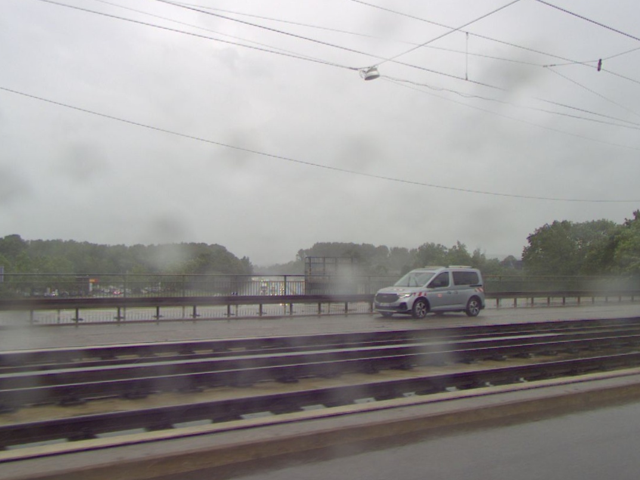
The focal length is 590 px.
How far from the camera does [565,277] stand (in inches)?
1526

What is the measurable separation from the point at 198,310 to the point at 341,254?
116 ft

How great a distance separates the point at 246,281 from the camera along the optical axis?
25018 millimetres

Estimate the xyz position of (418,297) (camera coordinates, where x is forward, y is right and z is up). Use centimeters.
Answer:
(2097, 338, -195)

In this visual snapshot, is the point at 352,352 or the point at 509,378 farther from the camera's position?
the point at 352,352

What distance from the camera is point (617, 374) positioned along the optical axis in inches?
307

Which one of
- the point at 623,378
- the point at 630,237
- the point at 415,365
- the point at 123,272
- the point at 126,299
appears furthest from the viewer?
the point at 630,237

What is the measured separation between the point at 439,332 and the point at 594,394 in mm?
4598

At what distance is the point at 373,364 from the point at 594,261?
64148 millimetres

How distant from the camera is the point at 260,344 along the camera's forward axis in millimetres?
9265

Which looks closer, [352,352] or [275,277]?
[352,352]

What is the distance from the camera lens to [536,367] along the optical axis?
843 cm

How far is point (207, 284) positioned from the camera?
2389cm

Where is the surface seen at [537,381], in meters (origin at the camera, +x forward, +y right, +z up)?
(7.08, 2.51, -1.59)

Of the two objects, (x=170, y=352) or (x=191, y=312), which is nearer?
(x=170, y=352)

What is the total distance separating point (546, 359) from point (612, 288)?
29.6 m

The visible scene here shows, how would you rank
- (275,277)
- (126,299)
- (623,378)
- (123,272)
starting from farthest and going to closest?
1. (275,277)
2. (123,272)
3. (126,299)
4. (623,378)

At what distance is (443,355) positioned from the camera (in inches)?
374

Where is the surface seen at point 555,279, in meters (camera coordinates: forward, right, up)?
(38.07, 14.46, -2.39)

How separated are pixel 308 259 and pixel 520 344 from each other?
43.7 meters

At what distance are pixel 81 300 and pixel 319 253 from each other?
3692cm

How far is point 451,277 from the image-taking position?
2122cm

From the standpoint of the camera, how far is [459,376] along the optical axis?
7.46 metres
